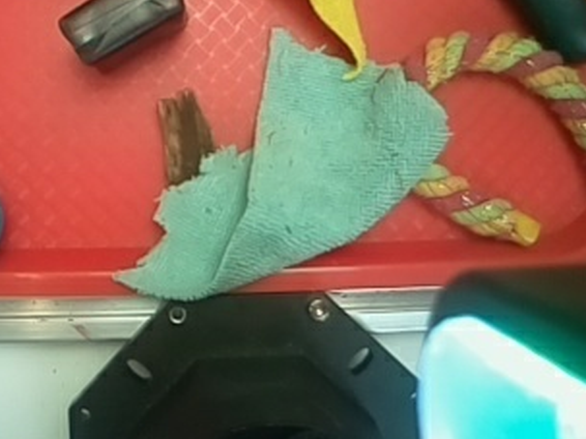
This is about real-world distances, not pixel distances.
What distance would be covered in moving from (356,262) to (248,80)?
0.095m

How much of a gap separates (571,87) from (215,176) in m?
0.168

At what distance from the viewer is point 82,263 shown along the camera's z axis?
0.278 metres

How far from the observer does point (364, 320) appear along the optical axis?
0.303 metres

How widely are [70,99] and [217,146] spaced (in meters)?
0.071

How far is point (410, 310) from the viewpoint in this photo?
307mm

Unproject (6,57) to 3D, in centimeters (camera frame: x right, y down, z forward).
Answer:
(-13.0, -7.3, 27.2)

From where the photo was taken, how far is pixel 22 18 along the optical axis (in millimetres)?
272

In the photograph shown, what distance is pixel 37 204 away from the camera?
279mm

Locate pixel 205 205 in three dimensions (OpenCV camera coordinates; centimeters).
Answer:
(-3.7, -0.5, 27.5)

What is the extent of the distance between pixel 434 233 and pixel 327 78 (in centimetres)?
8.6

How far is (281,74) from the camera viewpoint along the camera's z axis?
0.289 metres

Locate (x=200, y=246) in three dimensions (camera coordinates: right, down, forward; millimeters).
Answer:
(-39, 12, 274)

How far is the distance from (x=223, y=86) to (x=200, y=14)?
3.5cm

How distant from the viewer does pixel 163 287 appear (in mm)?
275

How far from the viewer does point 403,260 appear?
29.6cm

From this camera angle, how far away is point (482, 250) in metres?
0.306

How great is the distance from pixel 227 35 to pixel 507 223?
0.501 ft
